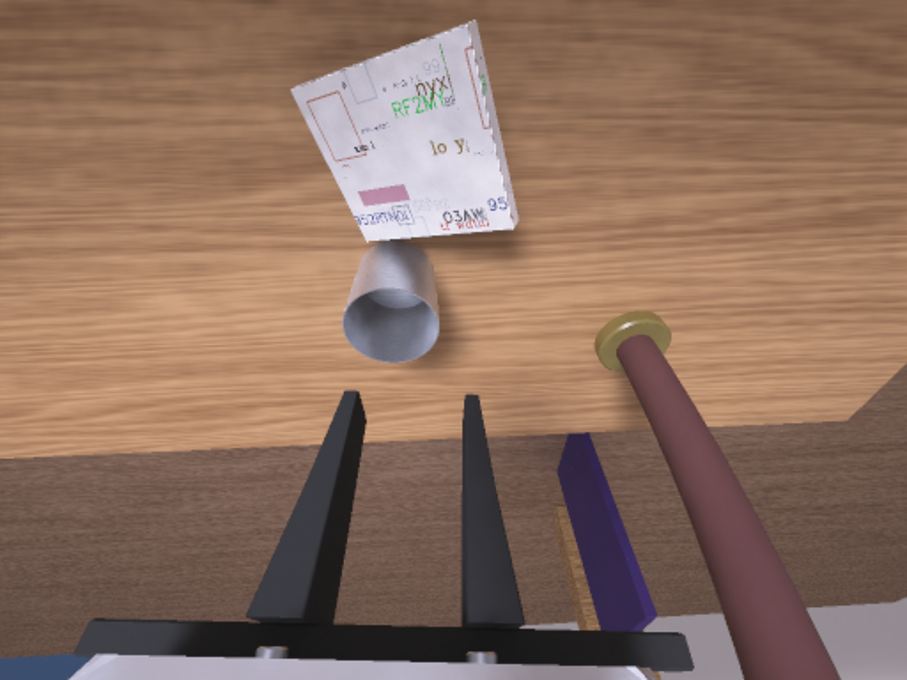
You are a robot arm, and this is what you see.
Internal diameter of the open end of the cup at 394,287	9 centimetres
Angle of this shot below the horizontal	49 deg
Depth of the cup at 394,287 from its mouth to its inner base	9 centimetres
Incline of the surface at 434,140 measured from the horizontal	26 deg
